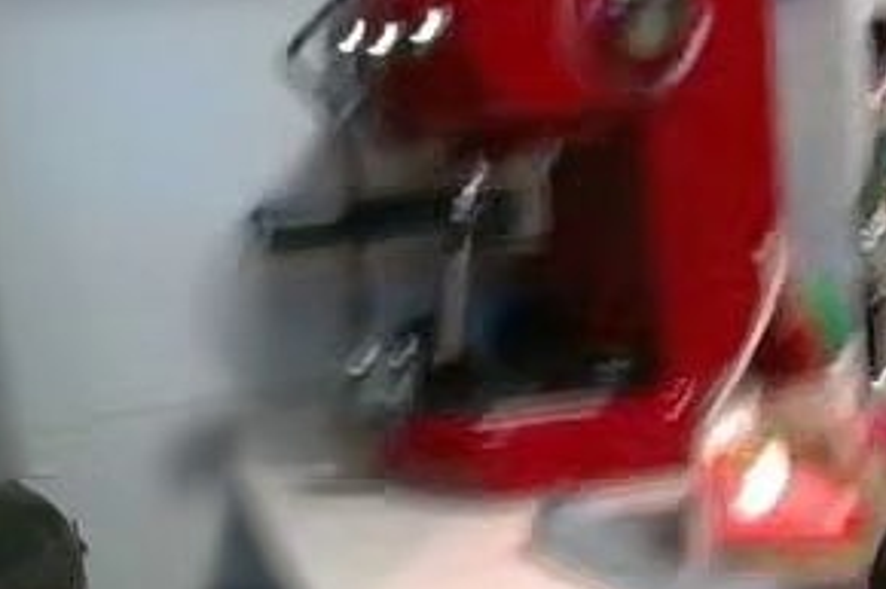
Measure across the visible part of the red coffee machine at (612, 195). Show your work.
Actual size ≈ 26.6 cm
Edges: (343, 198), (844, 193)
Size in the image = √((844 − 343)² + (198 − 193)²) = 501 px
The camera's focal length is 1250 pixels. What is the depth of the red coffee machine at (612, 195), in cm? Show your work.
Distance = focal length × actual size ÷ size in the image = 1250 × 26.6 ÷ 501 = 66.4 cm
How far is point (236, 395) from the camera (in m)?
0.831
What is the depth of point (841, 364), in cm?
46.1
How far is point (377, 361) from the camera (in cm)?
65.5
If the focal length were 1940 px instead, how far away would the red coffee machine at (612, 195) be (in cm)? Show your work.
Distance = focal length × actual size ÷ size in the image = 1940 × 26.6 ÷ 501 = 103.0 cm
